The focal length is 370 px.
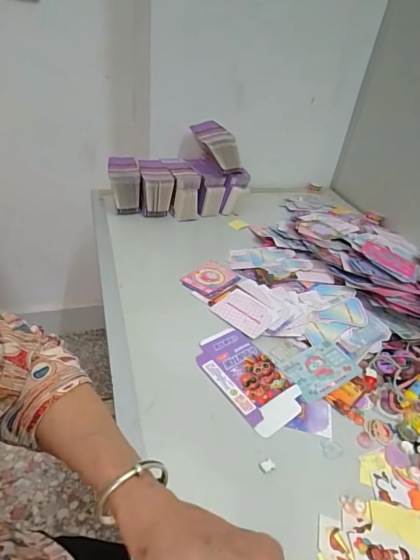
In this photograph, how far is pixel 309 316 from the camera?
552 mm

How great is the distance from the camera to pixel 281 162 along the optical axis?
4.262 ft

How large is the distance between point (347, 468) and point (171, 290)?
0.353m

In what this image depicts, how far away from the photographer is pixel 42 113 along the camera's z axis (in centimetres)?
106.2

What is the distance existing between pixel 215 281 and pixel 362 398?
28.5cm

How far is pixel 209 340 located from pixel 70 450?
267 mm

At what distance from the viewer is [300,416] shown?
1.420 ft

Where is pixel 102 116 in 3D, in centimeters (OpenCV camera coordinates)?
(-29.8, -45.1, 103.0)

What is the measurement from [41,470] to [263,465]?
0.825m

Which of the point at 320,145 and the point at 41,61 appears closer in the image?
the point at 41,61

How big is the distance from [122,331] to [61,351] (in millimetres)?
184

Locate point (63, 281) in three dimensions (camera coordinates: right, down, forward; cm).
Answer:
(-56.8, 0.5, 144.4)

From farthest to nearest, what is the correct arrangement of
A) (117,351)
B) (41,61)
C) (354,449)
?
(41,61), (117,351), (354,449)

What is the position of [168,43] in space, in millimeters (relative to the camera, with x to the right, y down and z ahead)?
(-90, -513, 809)

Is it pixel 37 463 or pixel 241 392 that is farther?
pixel 37 463

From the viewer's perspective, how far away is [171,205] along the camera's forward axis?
0.798 m

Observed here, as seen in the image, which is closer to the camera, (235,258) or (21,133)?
(235,258)

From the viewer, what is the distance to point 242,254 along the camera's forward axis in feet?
2.303

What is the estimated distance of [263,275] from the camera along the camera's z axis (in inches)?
25.25

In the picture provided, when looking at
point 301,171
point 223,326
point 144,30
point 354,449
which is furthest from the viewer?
point 301,171

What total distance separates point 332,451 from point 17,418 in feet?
1.037

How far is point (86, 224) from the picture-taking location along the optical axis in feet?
4.336

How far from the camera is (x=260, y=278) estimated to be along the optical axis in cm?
63.5
